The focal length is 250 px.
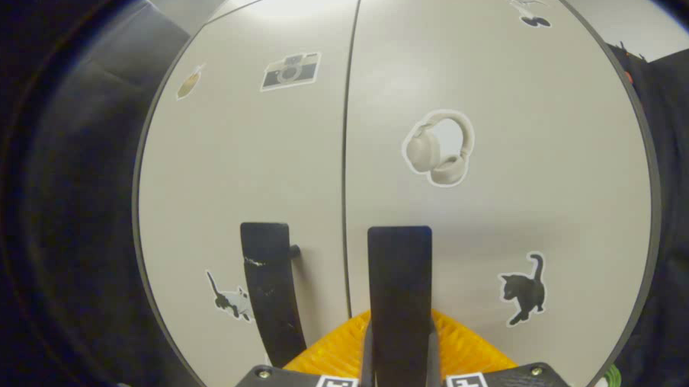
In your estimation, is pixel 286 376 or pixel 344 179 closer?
pixel 286 376

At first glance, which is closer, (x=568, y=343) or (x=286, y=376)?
(x=286, y=376)

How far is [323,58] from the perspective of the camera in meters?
0.168

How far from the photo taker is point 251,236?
12.6 centimetres

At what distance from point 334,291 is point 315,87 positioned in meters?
0.162

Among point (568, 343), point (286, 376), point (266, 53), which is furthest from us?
point (266, 53)

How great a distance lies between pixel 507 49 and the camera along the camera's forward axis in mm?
129

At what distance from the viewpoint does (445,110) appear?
0.139 m

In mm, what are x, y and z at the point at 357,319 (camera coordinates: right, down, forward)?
(4, 82, 124)

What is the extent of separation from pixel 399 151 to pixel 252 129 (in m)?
0.114

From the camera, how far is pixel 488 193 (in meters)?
0.128

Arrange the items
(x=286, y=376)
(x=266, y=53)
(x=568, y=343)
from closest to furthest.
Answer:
(x=286, y=376) < (x=568, y=343) < (x=266, y=53)

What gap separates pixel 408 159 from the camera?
0.143m

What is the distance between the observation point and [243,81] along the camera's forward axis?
0.186 metres

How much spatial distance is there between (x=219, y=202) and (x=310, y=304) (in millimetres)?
112

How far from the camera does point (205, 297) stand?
183 mm

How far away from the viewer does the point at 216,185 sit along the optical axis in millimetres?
181

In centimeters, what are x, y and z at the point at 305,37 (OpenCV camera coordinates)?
(-4.5, -15.7, 17.7)

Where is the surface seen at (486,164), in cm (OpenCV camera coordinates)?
(8.5, -2.2, 12.9)

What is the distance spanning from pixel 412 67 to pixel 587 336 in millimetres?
286

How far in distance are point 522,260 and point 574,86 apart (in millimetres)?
165

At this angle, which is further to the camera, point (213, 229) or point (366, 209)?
point (213, 229)

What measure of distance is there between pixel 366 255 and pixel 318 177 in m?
0.063
